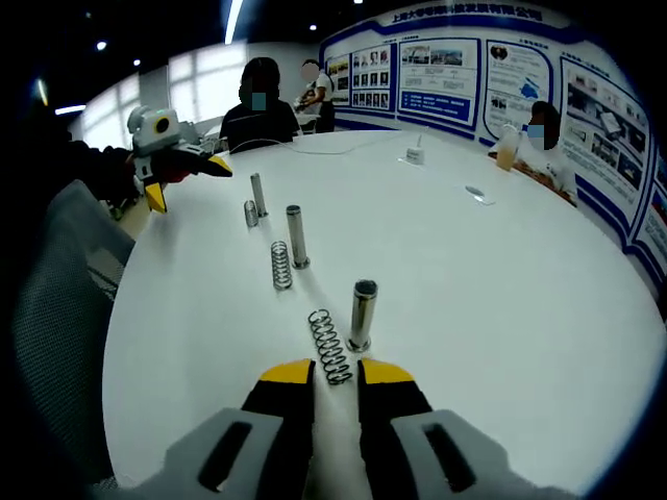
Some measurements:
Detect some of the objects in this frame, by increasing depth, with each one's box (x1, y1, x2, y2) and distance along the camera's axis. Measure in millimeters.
1. silver metal cylinder: [347, 279, 378, 352]; 100 mm
2. metal spring: [307, 309, 352, 385]; 124 mm
3. silver metal cylinder: [287, 205, 310, 269]; 193 mm
4. metal spring: [271, 241, 292, 291]; 209 mm
5. silver metal cylinder: [251, 173, 268, 218]; 237 mm
6. metal spring: [244, 200, 258, 227]; 263 mm

